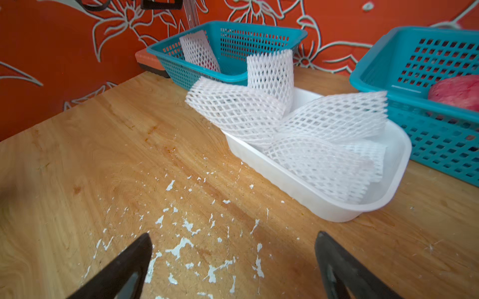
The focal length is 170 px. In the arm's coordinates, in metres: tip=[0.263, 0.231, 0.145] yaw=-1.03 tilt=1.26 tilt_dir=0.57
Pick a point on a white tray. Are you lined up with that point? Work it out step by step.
White tray: pixel (335, 211)
Where the gripper would land, going straight down: (247, 285)
Offset right in the picture ≈ 0.100 m
Offset up in the picture ≈ 0.052 m
Picture right, in the arm's axes = (cos(yaw), sin(yaw)) = (cos(-1.03), sin(-1.03)) = (0.515, -0.857)
Picture up, in the arm's axes = (-sin(yaw), cos(yaw)) = (0.857, 0.515)
Move = offset right × picture right + offset up × picture up = 0.100 × (0.515, -0.857) + 0.052 × (0.857, 0.515) = (0.096, -0.059) m
Target = tip + move = (0.263, 0.231) + (0.096, -0.059) = (0.359, 0.172) m
Length of the move = √(0.096² + (-0.059)²) = 0.113 m
Lined up (within 0.02 m)? 0.113 ≥ 0.02, so no
